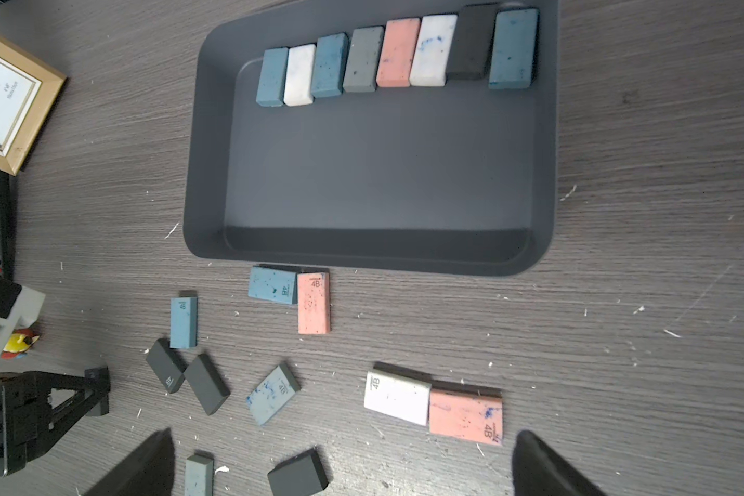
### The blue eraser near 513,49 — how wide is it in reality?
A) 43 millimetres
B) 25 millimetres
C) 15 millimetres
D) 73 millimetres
B

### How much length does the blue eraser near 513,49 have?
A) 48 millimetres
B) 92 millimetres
A

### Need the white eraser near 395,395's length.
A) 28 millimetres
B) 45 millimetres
B

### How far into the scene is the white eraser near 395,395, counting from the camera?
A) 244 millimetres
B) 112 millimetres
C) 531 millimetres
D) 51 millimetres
A

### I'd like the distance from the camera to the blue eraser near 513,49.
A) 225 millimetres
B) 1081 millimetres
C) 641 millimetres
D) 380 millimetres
A

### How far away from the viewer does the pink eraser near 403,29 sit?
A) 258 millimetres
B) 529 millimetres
A

